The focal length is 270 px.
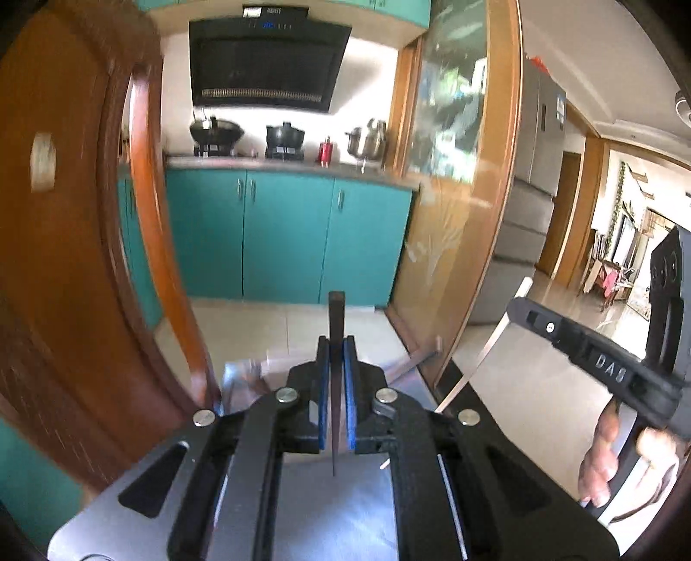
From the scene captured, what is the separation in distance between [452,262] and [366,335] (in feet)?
1.974

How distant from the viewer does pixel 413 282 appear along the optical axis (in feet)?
4.364

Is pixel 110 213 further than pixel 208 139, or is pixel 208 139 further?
pixel 208 139

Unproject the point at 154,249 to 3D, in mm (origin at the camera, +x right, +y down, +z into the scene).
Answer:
(-209, -35, 257)

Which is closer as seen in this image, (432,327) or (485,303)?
(432,327)

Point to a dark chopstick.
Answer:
(336,319)

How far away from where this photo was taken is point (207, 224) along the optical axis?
3.866 ft

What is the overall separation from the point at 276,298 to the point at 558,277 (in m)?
3.943

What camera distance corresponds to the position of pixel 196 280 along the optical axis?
4.234 feet

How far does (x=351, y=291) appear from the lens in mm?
1490

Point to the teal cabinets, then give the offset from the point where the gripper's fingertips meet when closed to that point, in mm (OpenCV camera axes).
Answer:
(285, 233), offset (-235, -258, 1144)

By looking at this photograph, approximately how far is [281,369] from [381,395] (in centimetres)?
25.7

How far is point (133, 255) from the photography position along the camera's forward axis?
83.1 centimetres

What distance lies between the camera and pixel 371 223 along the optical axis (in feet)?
4.353

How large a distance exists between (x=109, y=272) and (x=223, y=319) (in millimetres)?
1200

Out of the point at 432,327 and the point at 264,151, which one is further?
the point at 264,151

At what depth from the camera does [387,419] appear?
0.259 ft

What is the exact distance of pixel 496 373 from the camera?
1182mm

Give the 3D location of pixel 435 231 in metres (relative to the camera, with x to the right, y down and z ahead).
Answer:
(0.472, -0.219, 1.145)
